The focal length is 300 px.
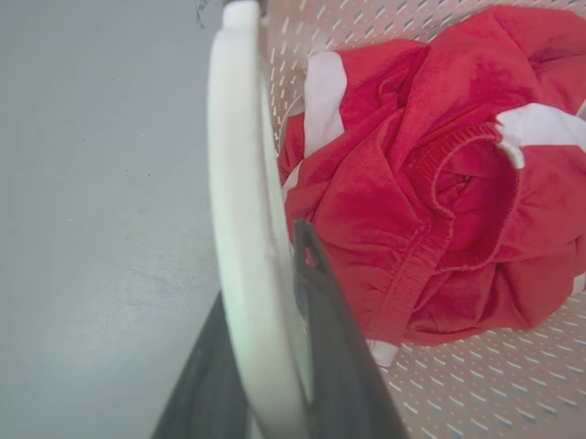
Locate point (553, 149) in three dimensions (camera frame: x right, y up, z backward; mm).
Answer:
(160, 43, -180)

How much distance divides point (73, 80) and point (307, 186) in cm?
20.6

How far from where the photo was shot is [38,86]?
228 millimetres

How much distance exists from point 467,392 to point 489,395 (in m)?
0.01

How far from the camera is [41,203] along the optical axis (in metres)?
0.24

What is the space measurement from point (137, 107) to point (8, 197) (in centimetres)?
13.1

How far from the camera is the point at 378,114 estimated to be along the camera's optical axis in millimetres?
194

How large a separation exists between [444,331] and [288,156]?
169 mm

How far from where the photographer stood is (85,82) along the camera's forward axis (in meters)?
0.23

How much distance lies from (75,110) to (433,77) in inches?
10.51

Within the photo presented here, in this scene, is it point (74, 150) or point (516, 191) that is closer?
point (516, 191)

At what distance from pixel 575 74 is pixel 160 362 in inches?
14.37

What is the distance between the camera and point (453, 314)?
0.22 metres

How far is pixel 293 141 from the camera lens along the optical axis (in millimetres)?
223

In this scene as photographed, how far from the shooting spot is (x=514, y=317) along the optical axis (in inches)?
8.52

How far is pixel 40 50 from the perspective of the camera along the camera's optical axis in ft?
0.72

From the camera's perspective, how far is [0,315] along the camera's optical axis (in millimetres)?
242

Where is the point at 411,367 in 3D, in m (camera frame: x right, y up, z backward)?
(0.079, -0.099, -0.203)

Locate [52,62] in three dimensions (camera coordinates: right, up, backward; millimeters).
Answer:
(-190, 124, -225)
